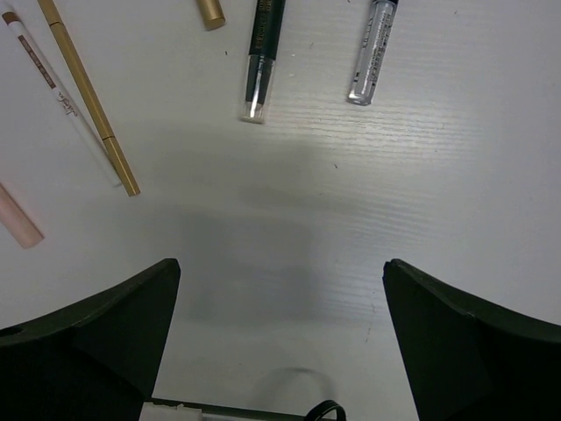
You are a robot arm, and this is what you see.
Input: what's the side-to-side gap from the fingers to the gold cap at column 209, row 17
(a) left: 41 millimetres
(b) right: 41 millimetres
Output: a
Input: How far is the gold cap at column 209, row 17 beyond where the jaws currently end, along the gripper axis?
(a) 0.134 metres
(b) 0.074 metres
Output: a
